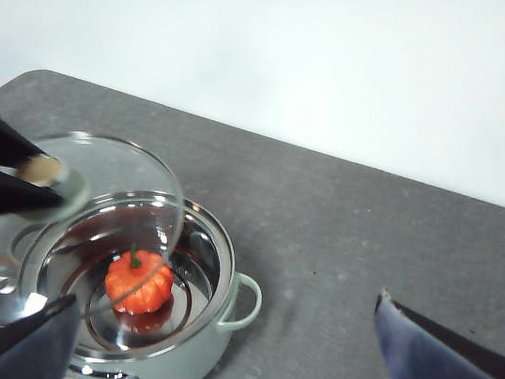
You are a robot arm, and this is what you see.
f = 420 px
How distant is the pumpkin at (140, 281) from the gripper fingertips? approximately 367 millimeters
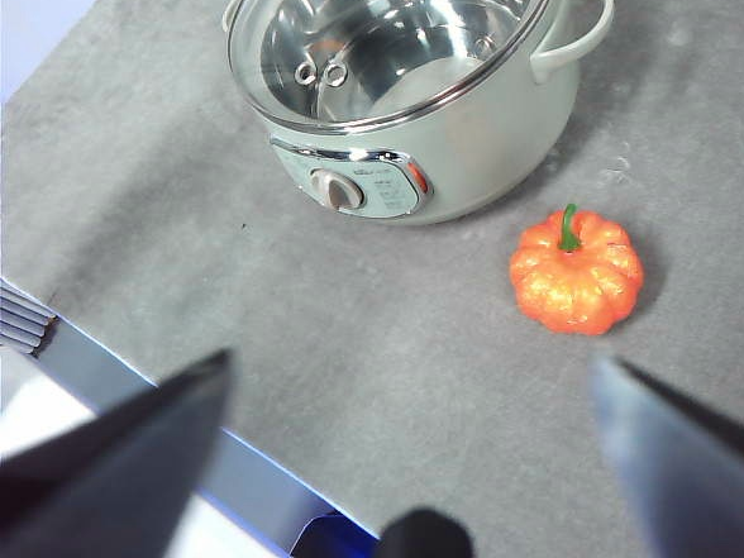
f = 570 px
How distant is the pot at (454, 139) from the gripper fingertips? approximately 248 millimeters
